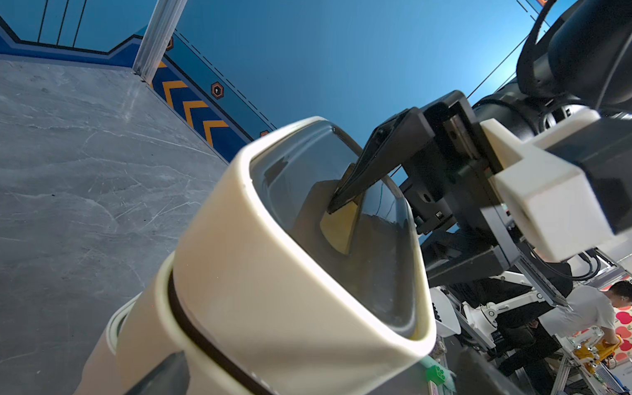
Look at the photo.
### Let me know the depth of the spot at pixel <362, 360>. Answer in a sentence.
The depth is 9.6 cm.

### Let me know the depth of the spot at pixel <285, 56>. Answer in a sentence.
The depth is 76.5 cm.

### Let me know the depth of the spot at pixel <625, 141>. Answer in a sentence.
The depth is 8.8 cm.

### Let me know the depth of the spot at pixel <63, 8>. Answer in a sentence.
The depth is 62.5 cm.

